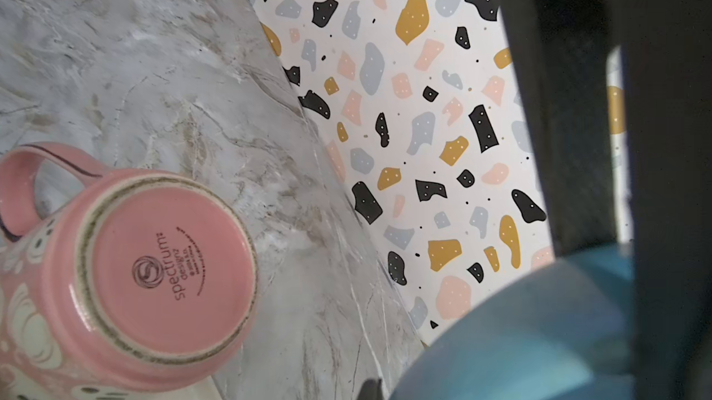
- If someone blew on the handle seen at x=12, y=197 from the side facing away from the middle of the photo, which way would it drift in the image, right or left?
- right
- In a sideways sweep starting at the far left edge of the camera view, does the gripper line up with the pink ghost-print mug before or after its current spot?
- before
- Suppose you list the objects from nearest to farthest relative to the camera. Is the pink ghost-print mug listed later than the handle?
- no
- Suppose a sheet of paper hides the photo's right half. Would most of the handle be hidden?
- no
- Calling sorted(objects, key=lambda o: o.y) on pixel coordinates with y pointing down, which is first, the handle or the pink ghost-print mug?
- the handle
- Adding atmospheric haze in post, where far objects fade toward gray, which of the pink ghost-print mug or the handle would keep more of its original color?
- the pink ghost-print mug
